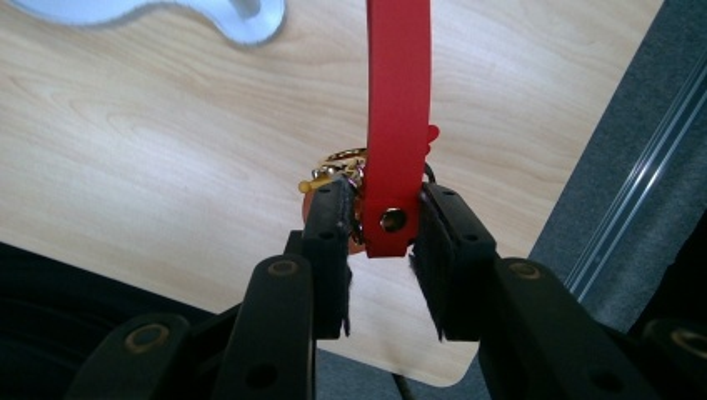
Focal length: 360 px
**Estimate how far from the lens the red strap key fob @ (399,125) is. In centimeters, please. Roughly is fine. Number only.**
9

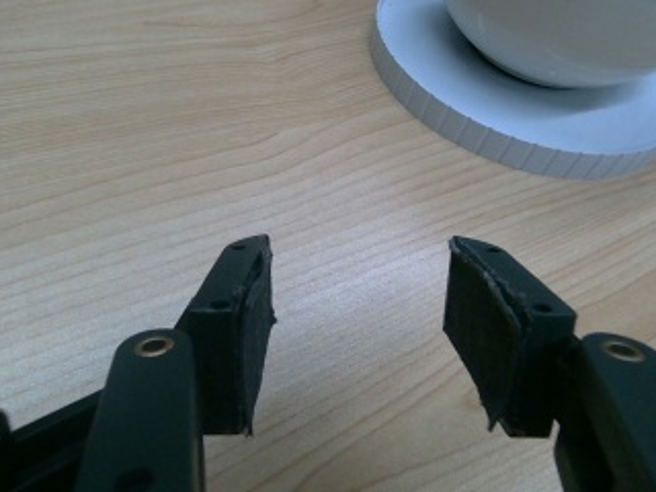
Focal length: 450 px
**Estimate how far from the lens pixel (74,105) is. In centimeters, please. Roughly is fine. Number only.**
18

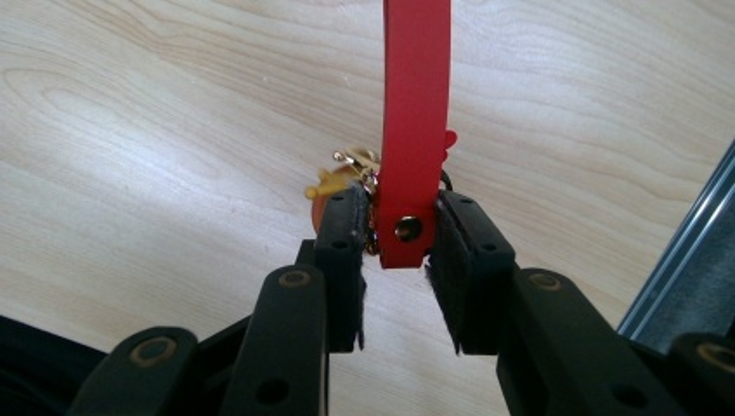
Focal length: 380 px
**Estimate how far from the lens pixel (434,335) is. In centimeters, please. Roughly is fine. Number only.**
25

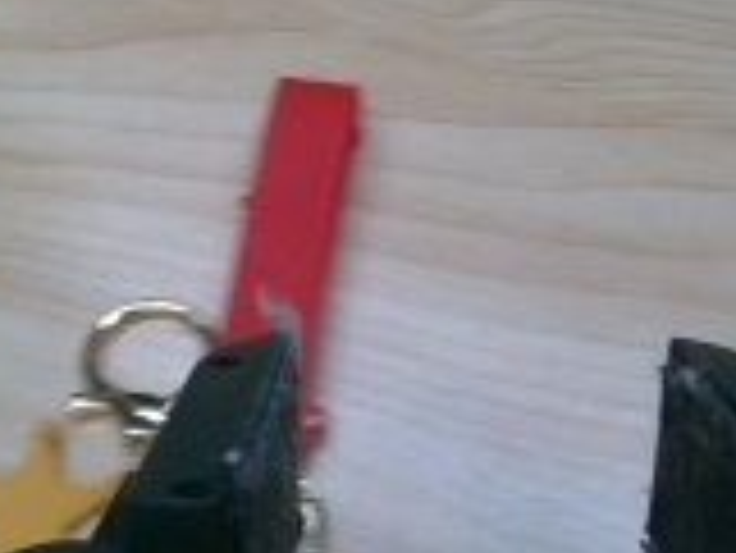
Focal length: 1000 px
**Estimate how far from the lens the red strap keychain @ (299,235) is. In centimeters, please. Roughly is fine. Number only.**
18

